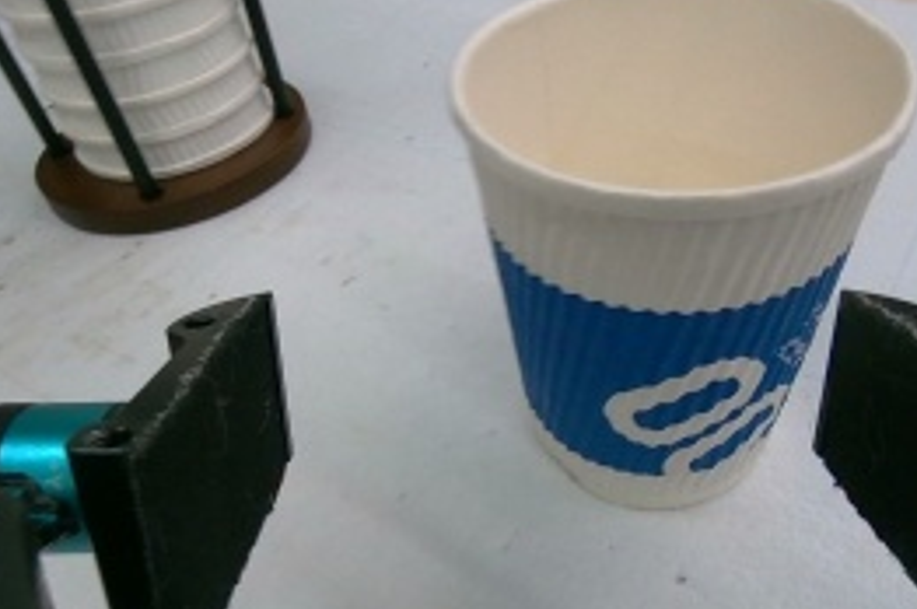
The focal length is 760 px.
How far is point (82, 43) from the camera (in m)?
0.228
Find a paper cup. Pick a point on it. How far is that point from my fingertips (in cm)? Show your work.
Where the fingertips would meet: pixel (553, 424), depth ≈ 11.2 cm
Paper cup: pixel (680, 106), depth ≈ 16.6 cm
Ahead = object depth − fingertip depth = 16.6 − 11.2 = 5.4 cm
Right of the fingertips ≈ 3.2 cm
Down from the fingertips ≈ -6.6 cm
Distance = √(ahead² + right² + down²) = √(5.4² + 3.2² + (-6.6)²) = 9.1 cm
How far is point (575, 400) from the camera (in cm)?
14.9
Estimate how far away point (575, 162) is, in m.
0.169
